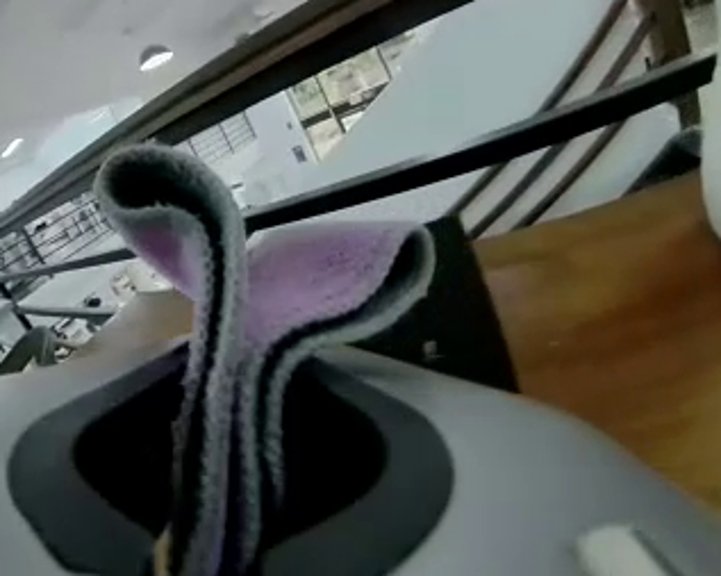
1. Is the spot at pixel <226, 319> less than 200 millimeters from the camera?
Yep.
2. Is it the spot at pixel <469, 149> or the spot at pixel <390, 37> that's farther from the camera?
The spot at pixel <469, 149>.
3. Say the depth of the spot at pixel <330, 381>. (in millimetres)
Approximately 88 millimeters.
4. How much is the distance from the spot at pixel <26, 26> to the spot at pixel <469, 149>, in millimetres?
Approximately 6619 millimeters.
